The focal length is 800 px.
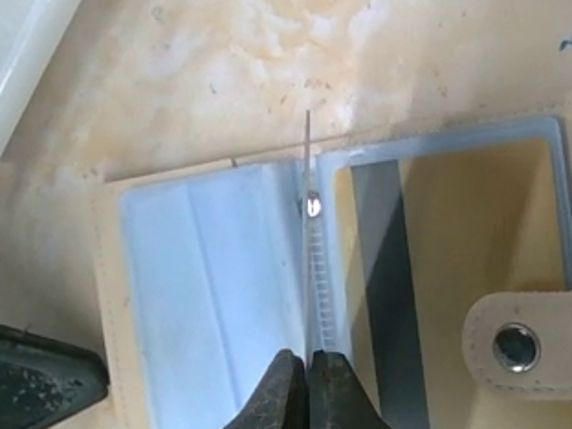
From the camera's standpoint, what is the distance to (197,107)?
23.3cm

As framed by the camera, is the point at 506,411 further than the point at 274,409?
Yes

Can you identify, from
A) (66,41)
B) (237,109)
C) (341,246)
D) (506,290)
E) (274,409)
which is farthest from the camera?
(66,41)

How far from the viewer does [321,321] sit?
0.676ft

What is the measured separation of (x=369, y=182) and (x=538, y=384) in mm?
65

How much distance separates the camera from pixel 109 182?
25.6 cm

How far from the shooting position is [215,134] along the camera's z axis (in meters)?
0.23

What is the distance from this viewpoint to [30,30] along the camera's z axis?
223mm

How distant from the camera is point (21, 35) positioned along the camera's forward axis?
224mm

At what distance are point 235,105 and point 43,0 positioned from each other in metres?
0.06

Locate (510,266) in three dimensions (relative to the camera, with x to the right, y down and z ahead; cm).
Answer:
(5.1, 1.2, 17.5)

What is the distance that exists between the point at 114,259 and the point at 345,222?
0.09m

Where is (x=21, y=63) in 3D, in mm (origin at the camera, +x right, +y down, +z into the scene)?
(-73, -42, 228)

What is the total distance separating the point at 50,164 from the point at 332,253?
11.7cm

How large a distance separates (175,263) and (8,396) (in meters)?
0.07

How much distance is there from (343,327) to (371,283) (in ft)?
0.05

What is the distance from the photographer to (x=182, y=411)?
0.784 feet

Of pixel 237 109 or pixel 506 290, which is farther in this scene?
pixel 237 109

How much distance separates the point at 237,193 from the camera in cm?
22.2

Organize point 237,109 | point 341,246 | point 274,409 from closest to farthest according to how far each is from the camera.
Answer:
point 274,409 → point 341,246 → point 237,109

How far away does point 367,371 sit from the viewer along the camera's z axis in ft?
0.65

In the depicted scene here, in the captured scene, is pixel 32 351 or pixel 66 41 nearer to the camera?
pixel 32 351

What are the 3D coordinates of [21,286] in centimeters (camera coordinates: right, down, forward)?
(-9.3, 2.6, 28.5)
